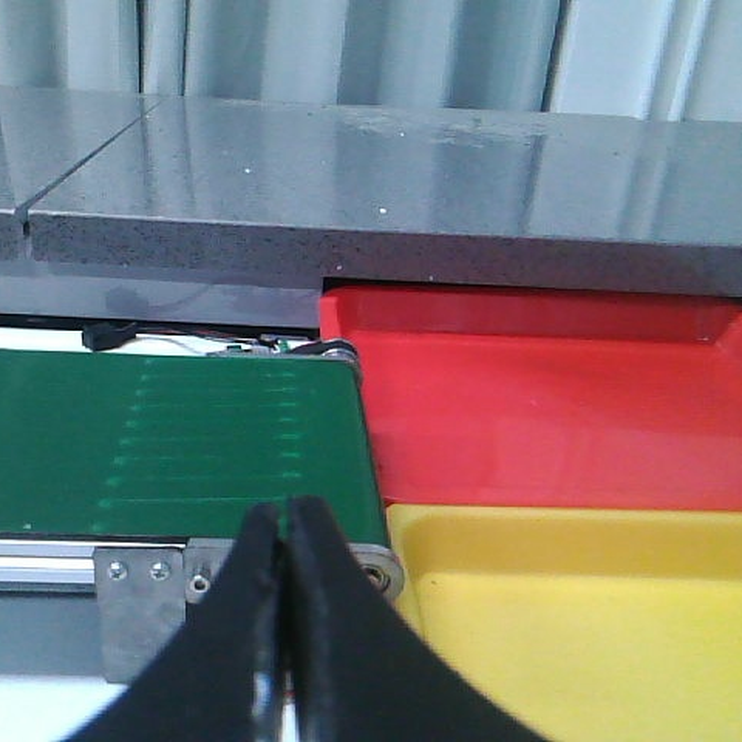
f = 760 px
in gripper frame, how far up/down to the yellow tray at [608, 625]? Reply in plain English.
In the gripper frame, the vertical correction needed to align with the yellow tray at [608, 625] is 0.161 metres down.
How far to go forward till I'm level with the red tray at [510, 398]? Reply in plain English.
Moving straight along its axis, the tool tip reaches the level of the red tray at [510, 398] after 0.371 metres.
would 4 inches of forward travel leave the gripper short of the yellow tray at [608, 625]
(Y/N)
Y
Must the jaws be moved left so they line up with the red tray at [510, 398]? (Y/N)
N
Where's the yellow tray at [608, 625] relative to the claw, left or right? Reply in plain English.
Measured against the claw, the yellow tray at [608, 625] lies right.
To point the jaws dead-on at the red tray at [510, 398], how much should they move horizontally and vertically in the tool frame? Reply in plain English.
The in-plane displacement from the gripper axis to the red tray at [510, 398] amounts to 0.150 metres right and 0.136 metres down.
